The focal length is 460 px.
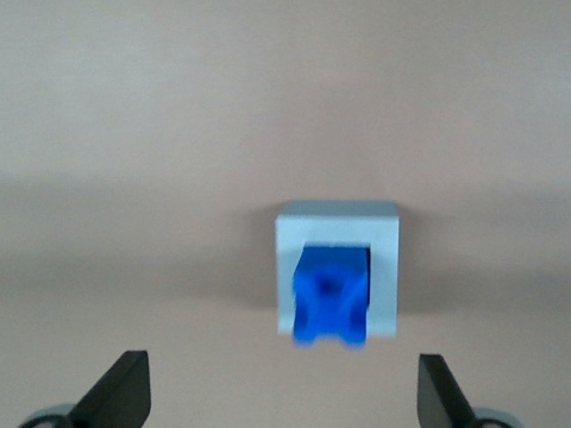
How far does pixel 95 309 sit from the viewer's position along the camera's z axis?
47.5 cm

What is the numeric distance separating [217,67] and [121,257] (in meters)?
0.205

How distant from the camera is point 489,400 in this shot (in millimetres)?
435

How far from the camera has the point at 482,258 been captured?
1.355 ft

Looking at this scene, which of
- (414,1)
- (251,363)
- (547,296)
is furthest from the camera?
(251,363)

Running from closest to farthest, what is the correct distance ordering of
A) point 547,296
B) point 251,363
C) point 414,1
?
point 414,1 → point 547,296 → point 251,363

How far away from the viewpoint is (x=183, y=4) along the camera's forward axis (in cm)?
40.7

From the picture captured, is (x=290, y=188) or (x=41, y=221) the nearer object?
(x=290, y=188)

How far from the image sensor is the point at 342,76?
1.314 ft

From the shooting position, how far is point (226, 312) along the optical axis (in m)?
0.457

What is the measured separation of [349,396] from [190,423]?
0.542 ft

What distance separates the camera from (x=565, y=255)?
401 millimetres

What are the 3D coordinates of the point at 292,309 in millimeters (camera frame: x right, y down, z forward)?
(6, 75, 364)

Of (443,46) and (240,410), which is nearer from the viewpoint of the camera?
(443,46)

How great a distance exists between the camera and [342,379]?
1.485ft

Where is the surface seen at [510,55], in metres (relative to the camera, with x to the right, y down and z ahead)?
(0.195, -0.138, 0.377)

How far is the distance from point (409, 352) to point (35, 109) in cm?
42.4

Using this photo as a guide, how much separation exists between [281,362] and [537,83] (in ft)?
1.152

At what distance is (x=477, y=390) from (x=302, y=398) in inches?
6.72

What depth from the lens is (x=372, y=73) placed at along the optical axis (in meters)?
0.396

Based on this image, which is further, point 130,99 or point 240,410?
point 240,410

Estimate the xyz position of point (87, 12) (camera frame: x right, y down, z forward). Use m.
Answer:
(-0.179, -0.183, 0.420)

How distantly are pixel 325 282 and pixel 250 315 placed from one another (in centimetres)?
16.6
